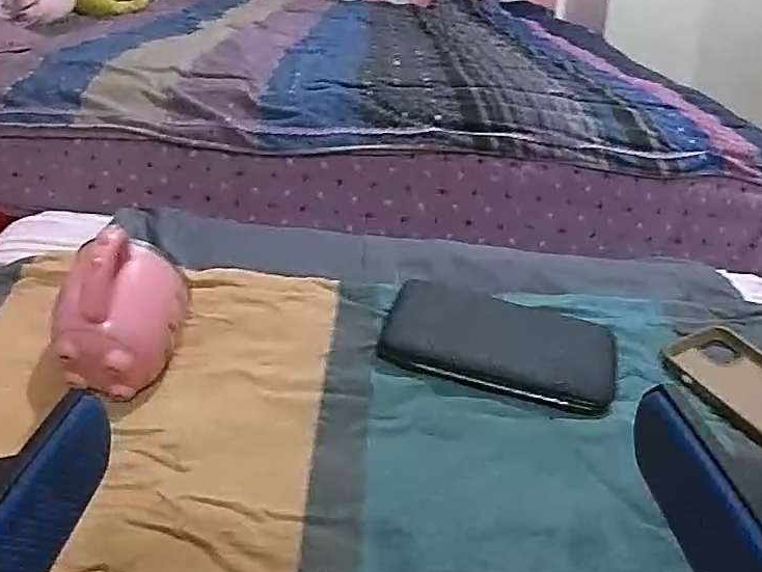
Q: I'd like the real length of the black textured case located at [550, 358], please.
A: 6.0 inches.
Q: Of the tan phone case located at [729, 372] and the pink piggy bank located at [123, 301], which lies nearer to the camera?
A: The pink piggy bank.
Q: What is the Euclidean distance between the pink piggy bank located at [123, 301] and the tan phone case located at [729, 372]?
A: 15.6 inches.
